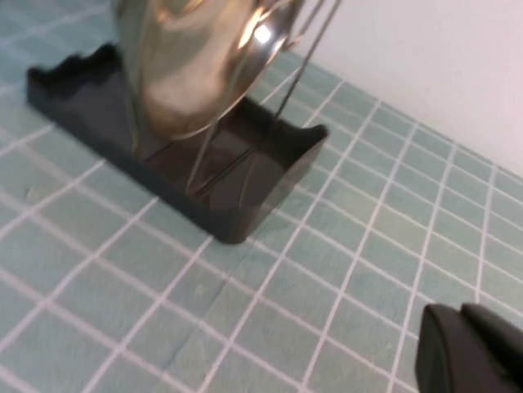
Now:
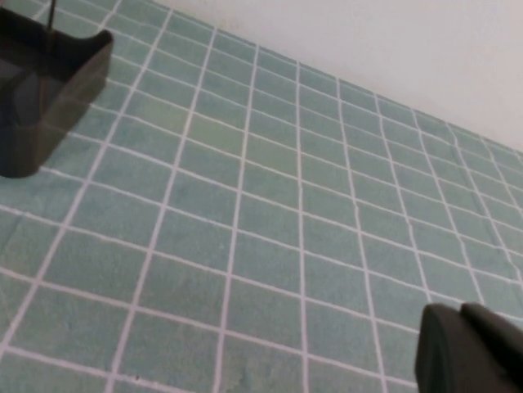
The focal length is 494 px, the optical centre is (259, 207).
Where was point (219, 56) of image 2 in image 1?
[415, 150]
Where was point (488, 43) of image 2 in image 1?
out of view
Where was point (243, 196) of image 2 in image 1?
[416, 297]
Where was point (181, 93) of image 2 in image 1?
[374, 184]
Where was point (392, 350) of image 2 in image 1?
out of view
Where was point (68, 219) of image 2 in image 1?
[261, 290]
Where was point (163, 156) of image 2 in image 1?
[347, 243]
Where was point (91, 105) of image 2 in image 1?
[295, 186]
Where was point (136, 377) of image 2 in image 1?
out of view
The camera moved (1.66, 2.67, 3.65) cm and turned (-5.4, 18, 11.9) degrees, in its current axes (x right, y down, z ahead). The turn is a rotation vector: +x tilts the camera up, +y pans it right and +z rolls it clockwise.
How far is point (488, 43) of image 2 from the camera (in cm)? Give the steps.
In image 1: out of view, so can't triangulate
Depth ≈ 58.0 cm
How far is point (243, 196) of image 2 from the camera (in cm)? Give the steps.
In image 1: (416, 297)
Lens distortion: small
Corrected for the turn = (416, 297) rotated by (5.4, -18, -11.9) degrees = (265, 230)
Shift in y = 230 − 196 = 34 px
Pixels from centre = 230 − 207 = 23 px
Depth = (focal length × move down − pixels from centre × move ahead) ÷ shift = (494 × 2.67 − 23 × 3.65) ÷ 34 = (1318.98 − 83.95) ÷ 34 = 1235.03 ÷ 34 = 36.3 cm
